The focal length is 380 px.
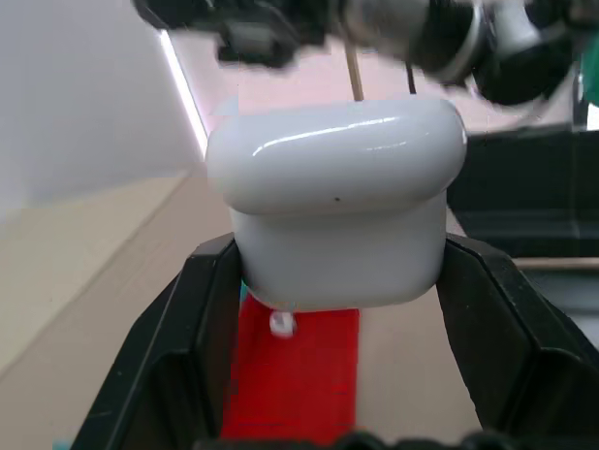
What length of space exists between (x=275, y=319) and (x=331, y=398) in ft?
0.232

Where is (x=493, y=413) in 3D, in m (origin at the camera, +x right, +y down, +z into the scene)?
(0.035, 0.034, 0.068)

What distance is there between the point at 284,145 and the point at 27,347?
1.210 ft

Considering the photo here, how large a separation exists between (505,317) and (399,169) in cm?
3.1

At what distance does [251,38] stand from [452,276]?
5.86 inches

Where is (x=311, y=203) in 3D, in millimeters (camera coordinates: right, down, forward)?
(2, -4, 75)

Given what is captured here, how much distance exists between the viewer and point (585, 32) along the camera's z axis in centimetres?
25.1

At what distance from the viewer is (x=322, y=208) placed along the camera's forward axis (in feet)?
0.250

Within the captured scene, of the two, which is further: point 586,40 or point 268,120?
point 586,40

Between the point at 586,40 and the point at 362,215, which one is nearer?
the point at 362,215

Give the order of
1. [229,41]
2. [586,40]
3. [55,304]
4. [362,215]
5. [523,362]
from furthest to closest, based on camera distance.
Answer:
[55,304] > [586,40] > [229,41] > [362,215] > [523,362]

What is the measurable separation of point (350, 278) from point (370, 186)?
26mm

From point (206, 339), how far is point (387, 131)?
1.92 inches

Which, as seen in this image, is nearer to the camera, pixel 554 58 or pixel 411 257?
pixel 411 257

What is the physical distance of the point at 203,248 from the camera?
0.286 ft

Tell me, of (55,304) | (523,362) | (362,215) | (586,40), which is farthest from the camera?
(55,304)

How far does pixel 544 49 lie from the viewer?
10.10 inches

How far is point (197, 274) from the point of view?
7.6 centimetres

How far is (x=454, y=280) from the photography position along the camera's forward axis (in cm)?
8.6

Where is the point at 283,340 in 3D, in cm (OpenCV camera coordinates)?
(-1.0, 7.6, 24.9)

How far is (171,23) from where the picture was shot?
0.563ft

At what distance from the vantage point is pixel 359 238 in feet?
0.277

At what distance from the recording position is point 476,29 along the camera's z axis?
26.3 cm
